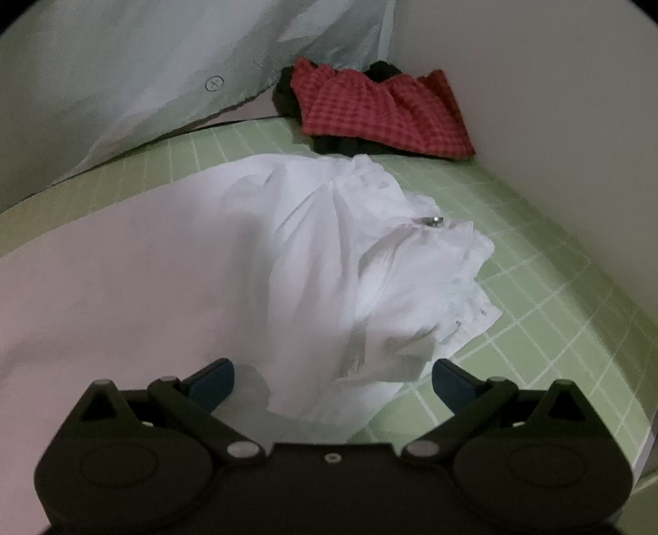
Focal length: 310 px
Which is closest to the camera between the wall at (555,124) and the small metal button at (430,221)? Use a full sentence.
Measured from the camera, the closer of the wall at (555,124) and the small metal button at (430,221) is the small metal button.

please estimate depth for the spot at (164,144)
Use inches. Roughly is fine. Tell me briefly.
The camera depth at the spot at (164,144) is 16 inches.

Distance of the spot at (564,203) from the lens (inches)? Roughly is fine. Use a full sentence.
The camera is separated from the spot at (564,203) by 13 inches.

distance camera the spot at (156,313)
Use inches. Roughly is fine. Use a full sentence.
The z-distance from the camera to the spot at (156,313) is 7 inches.

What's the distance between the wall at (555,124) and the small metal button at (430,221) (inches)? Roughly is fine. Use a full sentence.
The straight-line distance between the wall at (555,124) and the small metal button at (430,221) is 11 inches.

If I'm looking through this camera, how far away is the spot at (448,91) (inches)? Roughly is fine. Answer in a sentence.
The camera's distance to the spot at (448,91) comes out to 16 inches.

